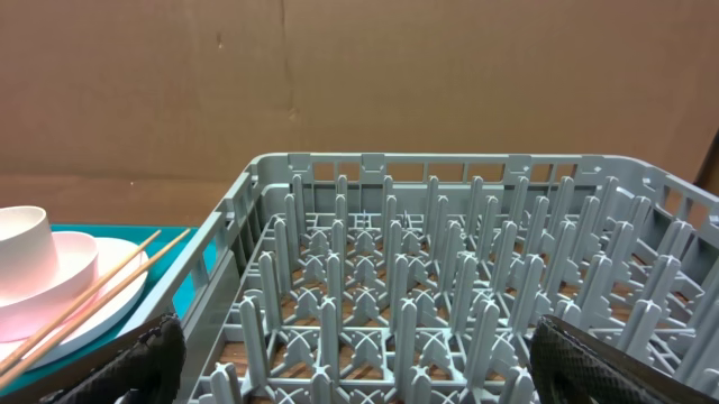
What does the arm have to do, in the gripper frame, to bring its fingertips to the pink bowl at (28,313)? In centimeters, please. Left by 26.3 centimeters; down by 13.2 centimeters; forward by 15.2 centimeters
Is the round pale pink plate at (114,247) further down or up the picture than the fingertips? Up
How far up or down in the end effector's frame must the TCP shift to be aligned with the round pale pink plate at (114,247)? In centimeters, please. Down by 14.5 centimeters
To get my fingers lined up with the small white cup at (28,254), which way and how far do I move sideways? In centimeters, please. Left by 27.3 centimeters
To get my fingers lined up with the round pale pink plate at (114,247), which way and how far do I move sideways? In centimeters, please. Left by 27.3 centimeters
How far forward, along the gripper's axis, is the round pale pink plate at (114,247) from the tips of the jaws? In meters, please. 0.272 meters
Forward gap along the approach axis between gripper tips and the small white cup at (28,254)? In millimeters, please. 180 millimeters
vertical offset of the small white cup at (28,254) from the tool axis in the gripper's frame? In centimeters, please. Down by 9.4 centimeters
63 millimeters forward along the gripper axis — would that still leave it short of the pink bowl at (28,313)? Yes
